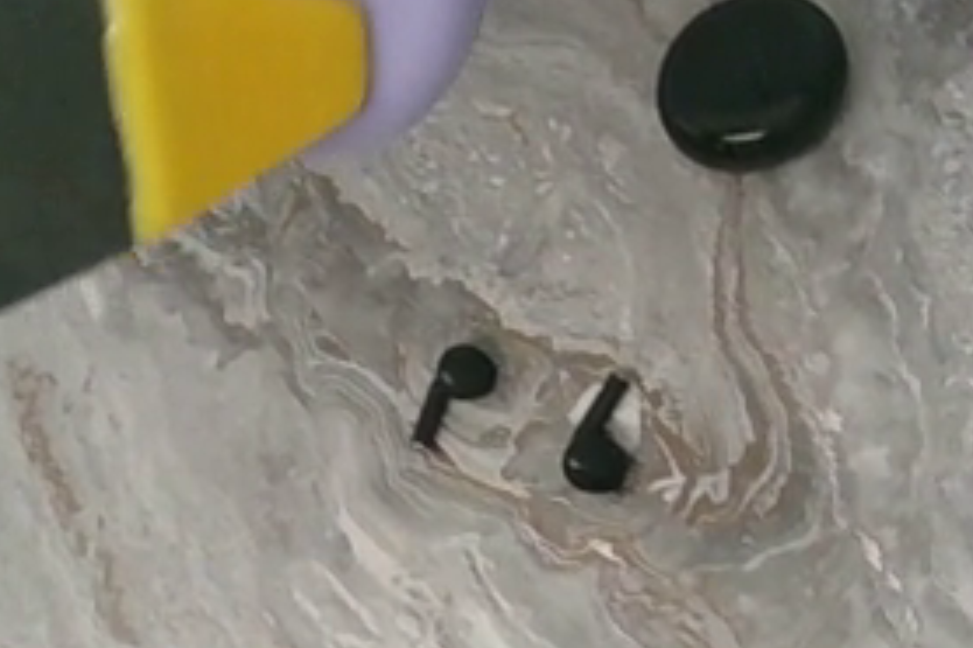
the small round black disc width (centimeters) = 5
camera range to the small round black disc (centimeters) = 34
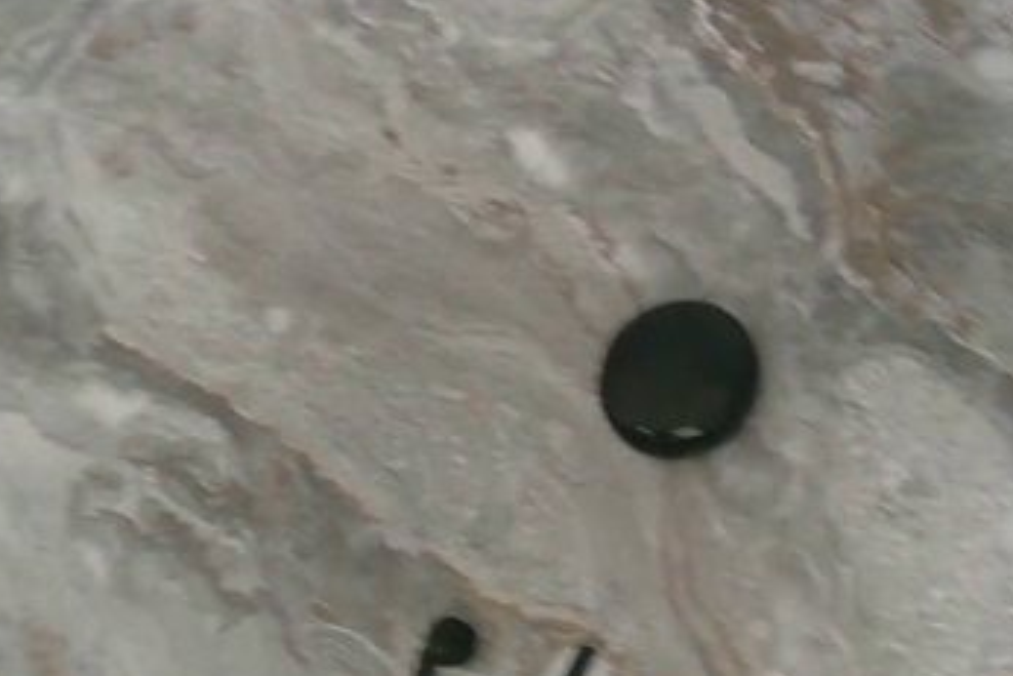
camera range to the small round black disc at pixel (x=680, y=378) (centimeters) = 34
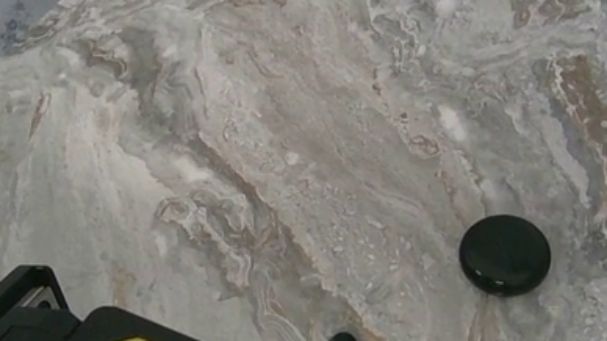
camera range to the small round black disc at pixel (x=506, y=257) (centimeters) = 35
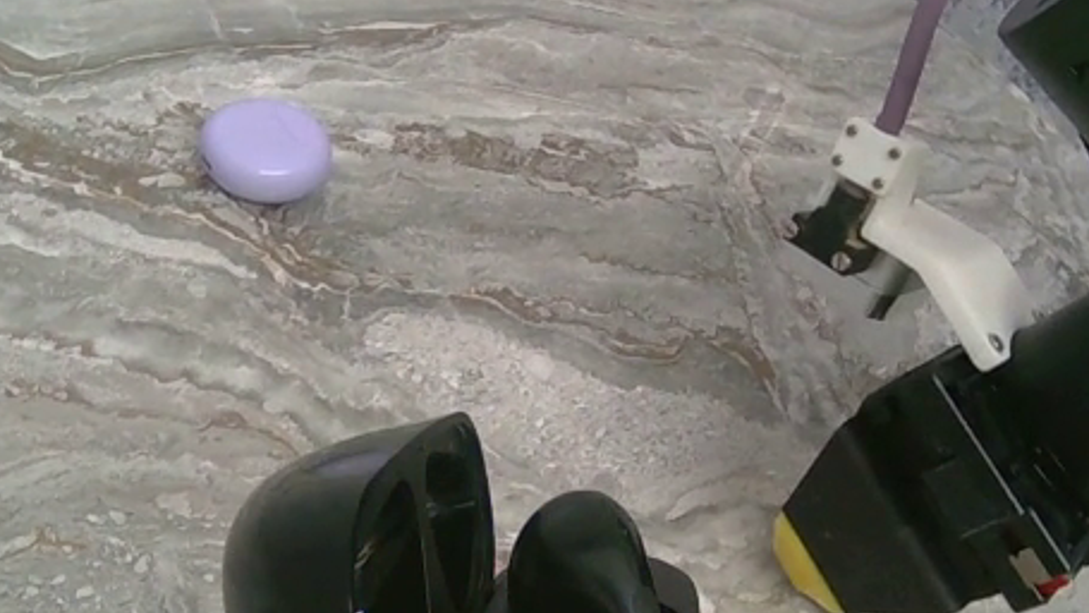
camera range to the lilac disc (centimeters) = 35
